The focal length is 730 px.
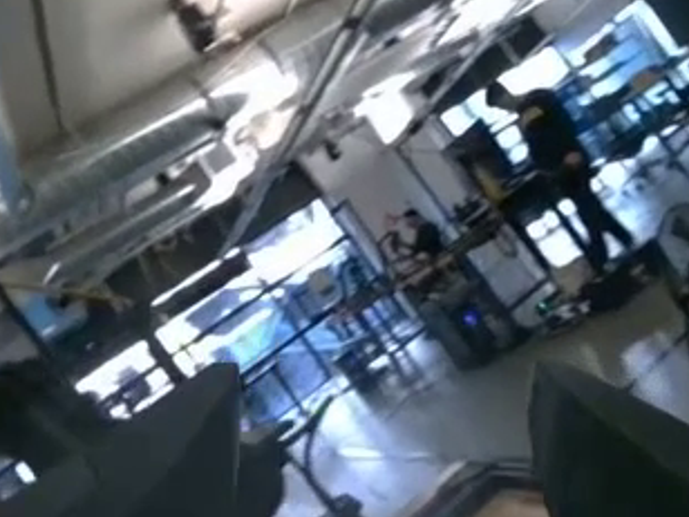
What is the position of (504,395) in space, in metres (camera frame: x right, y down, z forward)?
(0.897, 0.770, 4.116)

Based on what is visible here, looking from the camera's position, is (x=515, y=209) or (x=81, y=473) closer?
(x=81, y=473)

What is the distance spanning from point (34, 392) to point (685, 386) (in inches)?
108.24

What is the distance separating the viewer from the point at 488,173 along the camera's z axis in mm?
4680

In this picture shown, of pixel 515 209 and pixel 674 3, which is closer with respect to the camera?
pixel 674 3

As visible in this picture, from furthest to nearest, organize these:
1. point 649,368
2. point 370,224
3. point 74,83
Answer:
point 370,224, point 74,83, point 649,368

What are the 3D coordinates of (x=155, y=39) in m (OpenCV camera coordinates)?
(-1.048, -1.210, 3.991)

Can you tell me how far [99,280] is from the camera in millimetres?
4984

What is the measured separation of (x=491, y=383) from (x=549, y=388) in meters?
4.496

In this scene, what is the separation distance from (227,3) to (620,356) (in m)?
2.830

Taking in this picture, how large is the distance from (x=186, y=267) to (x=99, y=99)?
1.323 m

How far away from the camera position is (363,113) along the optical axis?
5.097 metres

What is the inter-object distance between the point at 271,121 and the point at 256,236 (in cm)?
83.8

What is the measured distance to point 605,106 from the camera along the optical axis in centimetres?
434.2

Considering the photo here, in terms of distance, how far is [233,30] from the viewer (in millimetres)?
4393

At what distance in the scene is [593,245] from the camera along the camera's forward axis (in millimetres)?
4462

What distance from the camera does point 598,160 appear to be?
4.379 meters

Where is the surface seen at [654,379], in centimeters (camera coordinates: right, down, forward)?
(130.8, 51.2, 310.0)

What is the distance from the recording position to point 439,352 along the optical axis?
187.58 inches

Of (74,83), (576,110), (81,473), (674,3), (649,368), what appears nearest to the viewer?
(81,473)

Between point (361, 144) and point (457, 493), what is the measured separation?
435.3 centimetres

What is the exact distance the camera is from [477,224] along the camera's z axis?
15.544 feet

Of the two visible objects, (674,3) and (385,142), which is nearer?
(674,3)
